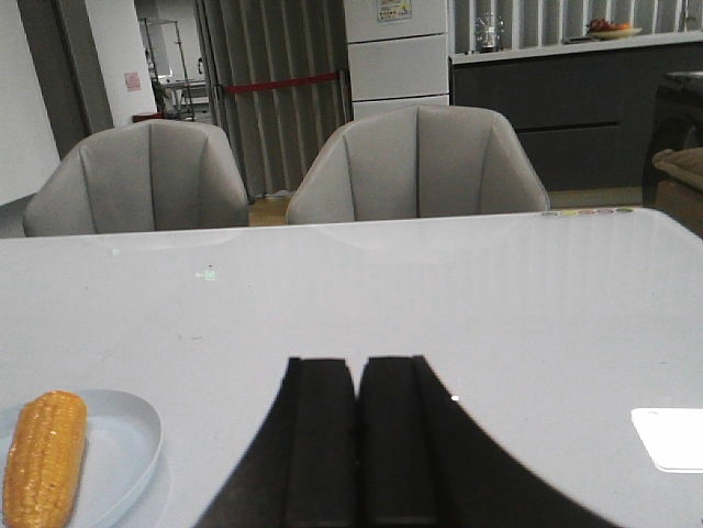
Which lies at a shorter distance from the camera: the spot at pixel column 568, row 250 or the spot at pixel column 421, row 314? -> The spot at pixel column 421, row 314
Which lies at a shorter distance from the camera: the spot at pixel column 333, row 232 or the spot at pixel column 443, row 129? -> The spot at pixel column 333, row 232
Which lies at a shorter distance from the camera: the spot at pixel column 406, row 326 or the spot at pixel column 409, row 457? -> The spot at pixel column 409, row 457
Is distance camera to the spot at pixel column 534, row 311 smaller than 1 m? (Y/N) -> Y
